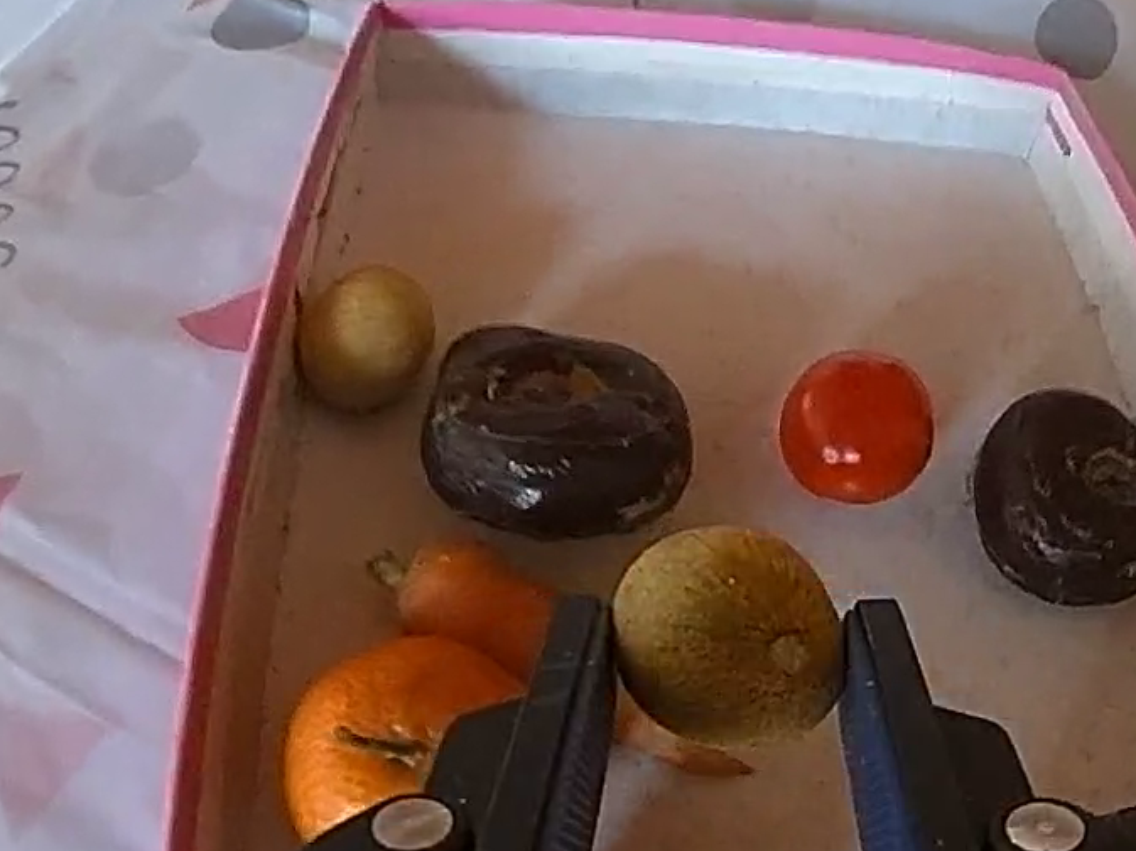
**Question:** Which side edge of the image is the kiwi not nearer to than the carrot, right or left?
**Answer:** Left.

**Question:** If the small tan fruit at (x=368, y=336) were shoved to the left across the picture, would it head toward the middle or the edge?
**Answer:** The edge.

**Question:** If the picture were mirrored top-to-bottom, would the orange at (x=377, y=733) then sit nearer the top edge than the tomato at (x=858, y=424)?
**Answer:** Yes.

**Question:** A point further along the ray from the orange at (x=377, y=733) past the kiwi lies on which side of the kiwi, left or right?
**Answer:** Right.

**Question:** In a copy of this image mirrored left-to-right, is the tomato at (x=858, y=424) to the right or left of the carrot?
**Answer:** Left.

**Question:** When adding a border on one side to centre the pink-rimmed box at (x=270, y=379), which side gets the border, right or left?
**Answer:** Left.

